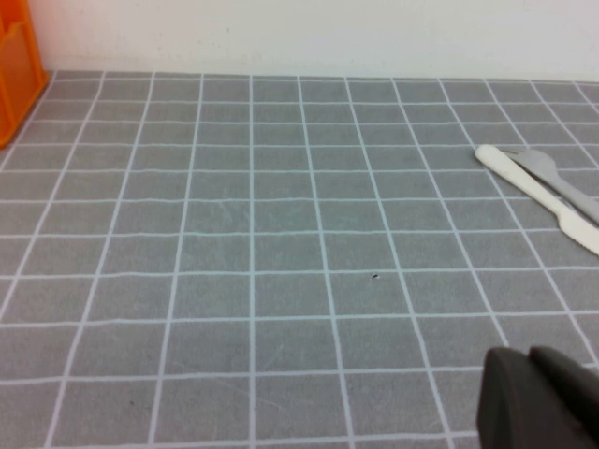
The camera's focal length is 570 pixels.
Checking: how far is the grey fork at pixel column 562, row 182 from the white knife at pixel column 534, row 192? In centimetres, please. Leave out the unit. 3.6
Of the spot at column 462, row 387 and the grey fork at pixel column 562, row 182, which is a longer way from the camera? grey fork at pixel column 562, row 182
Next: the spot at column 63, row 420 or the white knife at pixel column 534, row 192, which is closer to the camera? spot at column 63, row 420
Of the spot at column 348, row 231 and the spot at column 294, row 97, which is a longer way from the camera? spot at column 294, row 97
